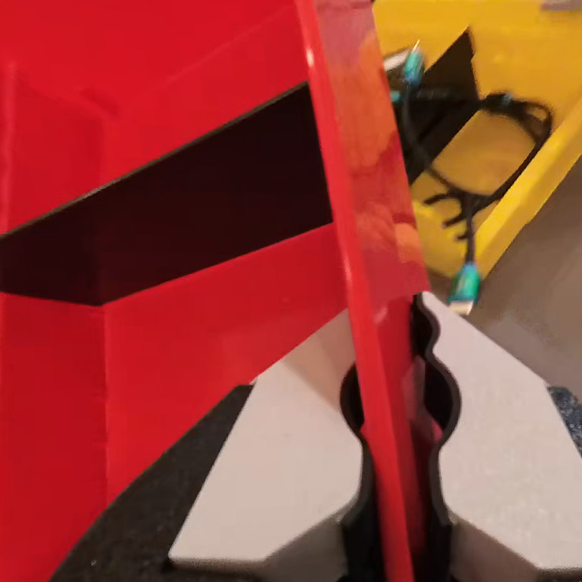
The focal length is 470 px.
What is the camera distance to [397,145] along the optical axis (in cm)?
18.0

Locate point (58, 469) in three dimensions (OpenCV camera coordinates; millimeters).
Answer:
(-102, 83, 237)

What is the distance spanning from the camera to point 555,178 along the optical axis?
34.3 centimetres

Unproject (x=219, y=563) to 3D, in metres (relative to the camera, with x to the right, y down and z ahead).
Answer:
(-0.009, 0.037, 0.064)

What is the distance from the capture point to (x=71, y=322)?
265mm

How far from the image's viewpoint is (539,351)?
0.302 m

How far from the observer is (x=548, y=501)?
0.203 ft

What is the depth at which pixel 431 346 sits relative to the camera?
102 millimetres

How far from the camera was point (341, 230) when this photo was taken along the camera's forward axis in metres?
0.099

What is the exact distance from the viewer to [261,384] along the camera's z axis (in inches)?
3.81

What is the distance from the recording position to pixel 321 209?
201 mm
